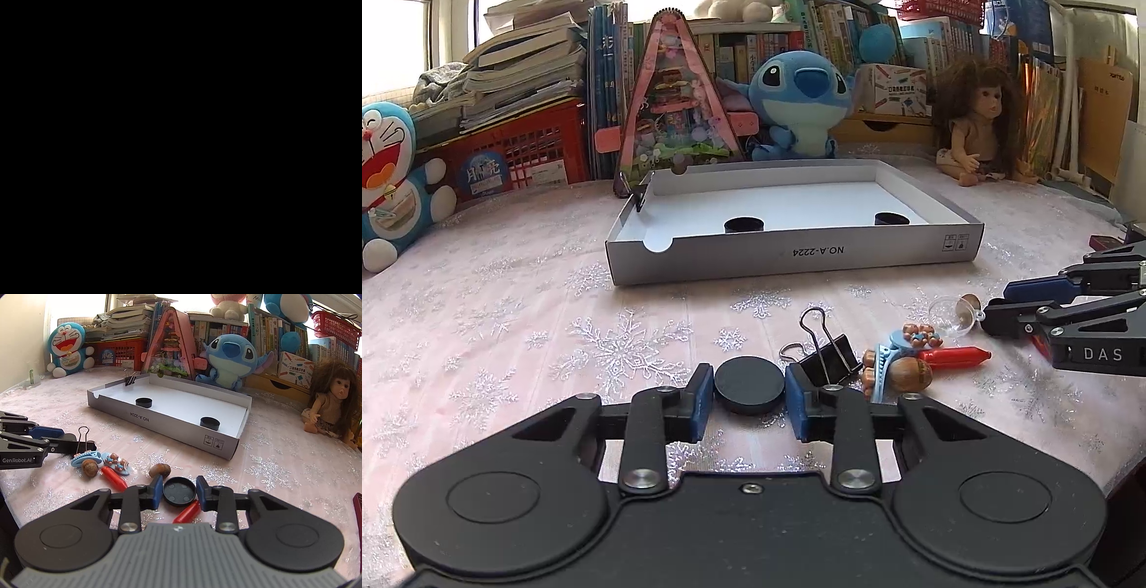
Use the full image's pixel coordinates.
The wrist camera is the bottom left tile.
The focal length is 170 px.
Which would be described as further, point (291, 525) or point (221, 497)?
point (221, 497)

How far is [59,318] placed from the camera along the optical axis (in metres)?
0.490

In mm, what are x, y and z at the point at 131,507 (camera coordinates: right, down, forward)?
(-22, 32, 71)

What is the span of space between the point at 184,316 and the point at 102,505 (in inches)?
21.57

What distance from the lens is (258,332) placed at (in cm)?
46.7

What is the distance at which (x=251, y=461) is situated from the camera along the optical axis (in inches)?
9.00

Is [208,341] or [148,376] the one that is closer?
[148,376]

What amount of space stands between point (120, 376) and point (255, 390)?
455 mm

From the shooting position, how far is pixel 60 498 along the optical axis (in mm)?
138

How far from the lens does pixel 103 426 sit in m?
0.263

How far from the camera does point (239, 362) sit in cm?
39.4

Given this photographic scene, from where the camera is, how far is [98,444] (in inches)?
8.82

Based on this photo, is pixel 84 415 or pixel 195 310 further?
pixel 195 310

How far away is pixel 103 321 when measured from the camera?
605 millimetres

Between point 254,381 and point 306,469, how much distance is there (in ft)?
1.185

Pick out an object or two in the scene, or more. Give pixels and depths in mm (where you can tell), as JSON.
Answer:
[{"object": "small binder clip", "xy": [130, 379], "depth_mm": 408}, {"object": "black cap", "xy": [179, 491], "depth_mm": 152}, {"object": "brown acorn", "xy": [160, 470]}, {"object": "red capsule", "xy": [187, 511], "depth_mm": 145}]

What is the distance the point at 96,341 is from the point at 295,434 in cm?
79.8

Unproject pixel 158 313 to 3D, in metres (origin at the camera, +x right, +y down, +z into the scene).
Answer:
(-0.076, -0.455, 0.494)
